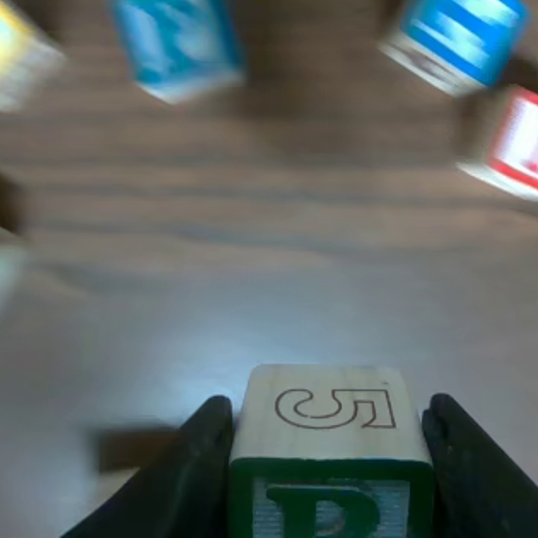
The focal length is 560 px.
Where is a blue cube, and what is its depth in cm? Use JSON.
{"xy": [178, 35], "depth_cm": 16.7}
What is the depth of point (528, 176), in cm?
18.8
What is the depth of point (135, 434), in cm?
21.1
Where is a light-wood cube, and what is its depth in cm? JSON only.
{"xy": [532, 147], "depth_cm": 18.7}
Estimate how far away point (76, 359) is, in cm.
20.5
